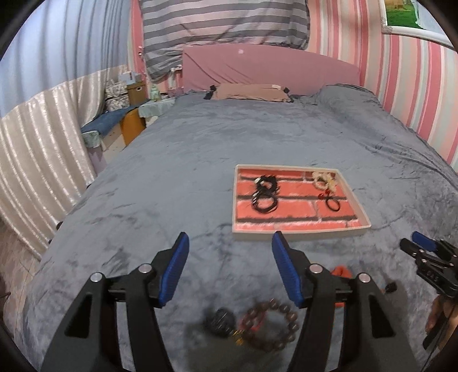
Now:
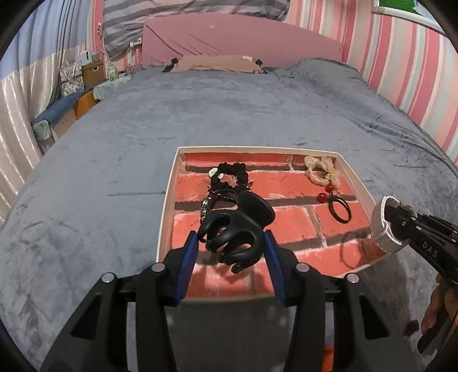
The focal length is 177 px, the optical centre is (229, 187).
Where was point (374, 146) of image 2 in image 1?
[375, 164]
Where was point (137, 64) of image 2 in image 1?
[178, 88]
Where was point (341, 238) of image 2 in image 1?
[331, 218]
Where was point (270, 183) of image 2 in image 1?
[290, 187]
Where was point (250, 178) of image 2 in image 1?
[279, 184]
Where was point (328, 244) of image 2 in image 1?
[322, 220]
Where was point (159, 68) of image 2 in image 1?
[200, 94]
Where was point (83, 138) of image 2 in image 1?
[155, 151]
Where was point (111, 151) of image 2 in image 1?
[185, 164]
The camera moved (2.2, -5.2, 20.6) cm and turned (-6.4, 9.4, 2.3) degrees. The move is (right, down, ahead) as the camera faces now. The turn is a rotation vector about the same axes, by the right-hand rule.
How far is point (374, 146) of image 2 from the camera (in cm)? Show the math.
Same point in image 1: (375, 164)
Lens distortion: too large to triangulate
Estimated depth ≈ 46.3 cm
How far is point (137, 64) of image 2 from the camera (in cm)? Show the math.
Same point in image 1: (178, 88)
Lens distortion: too large to triangulate
Estimated depth ≈ 121.0 cm
